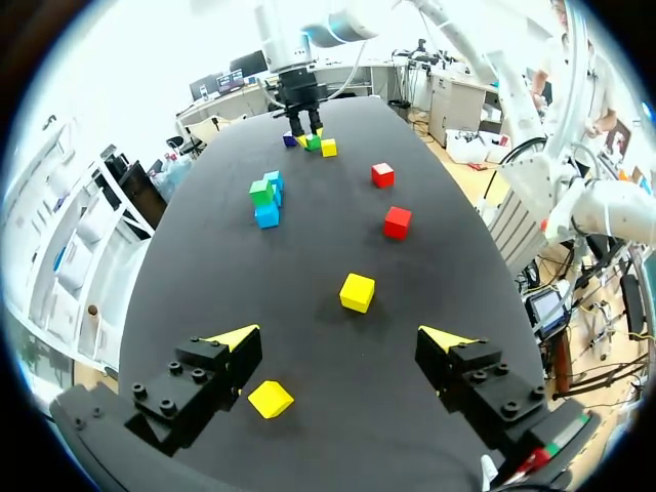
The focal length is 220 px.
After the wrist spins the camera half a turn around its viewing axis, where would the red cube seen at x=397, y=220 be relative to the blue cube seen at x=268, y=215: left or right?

Left.

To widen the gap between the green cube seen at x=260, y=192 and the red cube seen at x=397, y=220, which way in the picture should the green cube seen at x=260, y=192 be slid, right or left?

Left.

